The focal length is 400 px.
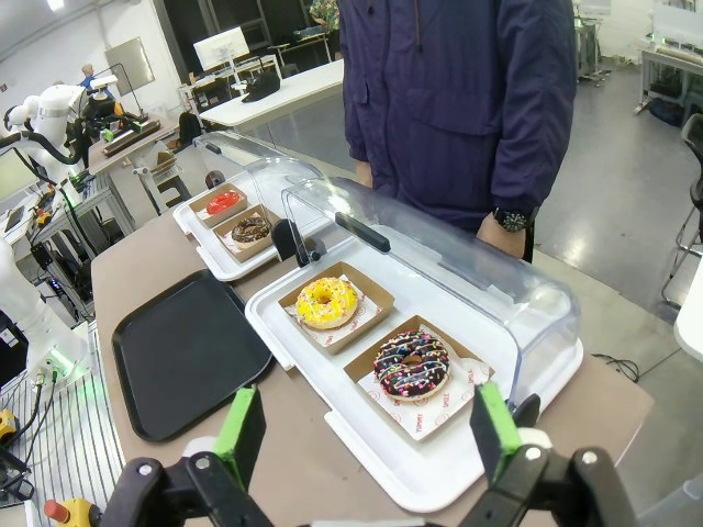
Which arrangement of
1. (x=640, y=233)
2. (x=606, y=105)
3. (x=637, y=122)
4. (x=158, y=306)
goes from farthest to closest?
1. (x=606, y=105)
2. (x=637, y=122)
3. (x=640, y=233)
4. (x=158, y=306)

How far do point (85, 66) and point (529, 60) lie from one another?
5100mm

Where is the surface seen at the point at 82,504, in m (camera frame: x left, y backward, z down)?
(0.497, -0.515, 0.430)

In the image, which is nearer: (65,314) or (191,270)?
(191,270)

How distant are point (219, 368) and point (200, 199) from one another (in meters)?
0.601

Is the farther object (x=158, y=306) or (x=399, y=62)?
(x=158, y=306)

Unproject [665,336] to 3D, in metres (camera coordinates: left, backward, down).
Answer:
(-1.133, -1.099, 0.234)

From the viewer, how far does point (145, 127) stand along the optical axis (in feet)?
6.125

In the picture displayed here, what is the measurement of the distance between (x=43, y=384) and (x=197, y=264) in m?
0.544

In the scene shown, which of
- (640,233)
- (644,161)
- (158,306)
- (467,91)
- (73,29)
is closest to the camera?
(467,91)

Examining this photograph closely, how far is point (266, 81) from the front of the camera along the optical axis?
1967 millimetres

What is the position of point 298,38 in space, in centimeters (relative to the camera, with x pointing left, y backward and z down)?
(67.8, -436.0, -293.3)

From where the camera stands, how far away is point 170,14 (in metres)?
4.000

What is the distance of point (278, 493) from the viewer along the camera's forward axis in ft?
1.340

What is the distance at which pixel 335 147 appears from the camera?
3142mm

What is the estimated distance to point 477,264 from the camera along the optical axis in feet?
1.322

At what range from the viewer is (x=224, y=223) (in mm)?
876

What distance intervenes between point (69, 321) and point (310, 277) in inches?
77.01

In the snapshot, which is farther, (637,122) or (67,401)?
(637,122)

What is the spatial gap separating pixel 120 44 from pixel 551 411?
5689 mm

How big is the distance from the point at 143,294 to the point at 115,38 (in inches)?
198.65

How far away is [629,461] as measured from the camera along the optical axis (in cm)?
82.8

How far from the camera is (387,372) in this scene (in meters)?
0.463
